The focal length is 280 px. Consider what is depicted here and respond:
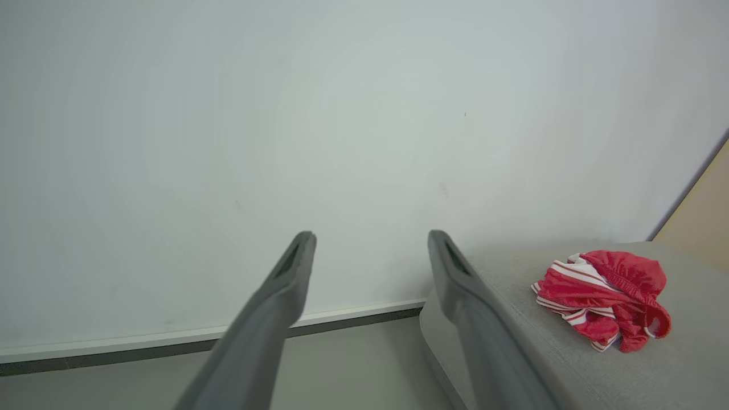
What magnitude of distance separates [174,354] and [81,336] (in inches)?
6.83

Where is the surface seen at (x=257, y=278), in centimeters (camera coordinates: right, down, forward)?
(-23.1, 13.4, 59.2)

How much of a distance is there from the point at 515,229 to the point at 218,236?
0.809 meters

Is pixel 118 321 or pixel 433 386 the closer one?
pixel 118 321

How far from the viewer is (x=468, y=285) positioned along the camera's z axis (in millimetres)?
78

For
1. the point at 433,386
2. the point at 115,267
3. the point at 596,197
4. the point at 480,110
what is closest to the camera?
the point at 115,267

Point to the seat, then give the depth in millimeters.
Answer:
(655, 370), 394 millimeters

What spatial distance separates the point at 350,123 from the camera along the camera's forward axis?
0.495m

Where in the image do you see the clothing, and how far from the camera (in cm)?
(603,296), 41.7 cm

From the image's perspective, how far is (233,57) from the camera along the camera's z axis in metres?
0.383

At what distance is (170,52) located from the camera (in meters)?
0.354

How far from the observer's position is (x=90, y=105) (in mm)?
349

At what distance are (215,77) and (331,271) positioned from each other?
0.446 meters

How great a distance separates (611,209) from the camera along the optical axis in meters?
1.006

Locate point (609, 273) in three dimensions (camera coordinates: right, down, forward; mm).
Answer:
(392, 92, 433)

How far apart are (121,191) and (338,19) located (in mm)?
419

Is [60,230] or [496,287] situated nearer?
[60,230]

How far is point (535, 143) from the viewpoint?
2.273ft

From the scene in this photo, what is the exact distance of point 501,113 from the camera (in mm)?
605
